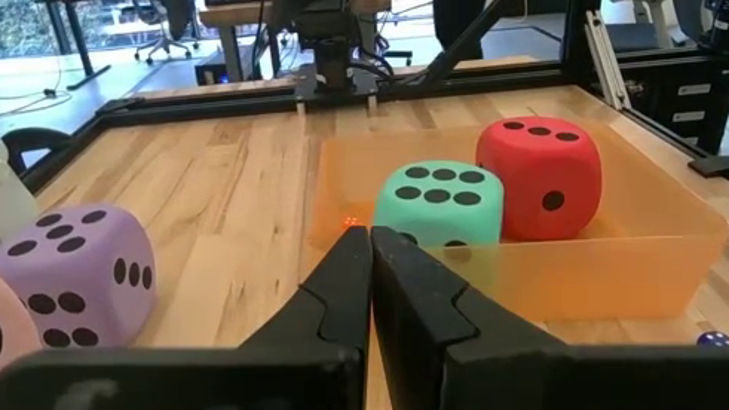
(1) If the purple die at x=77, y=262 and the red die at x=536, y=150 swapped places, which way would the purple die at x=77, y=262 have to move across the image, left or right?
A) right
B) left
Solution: A)
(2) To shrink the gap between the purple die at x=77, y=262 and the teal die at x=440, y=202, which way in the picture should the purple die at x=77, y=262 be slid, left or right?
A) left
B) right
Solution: B)
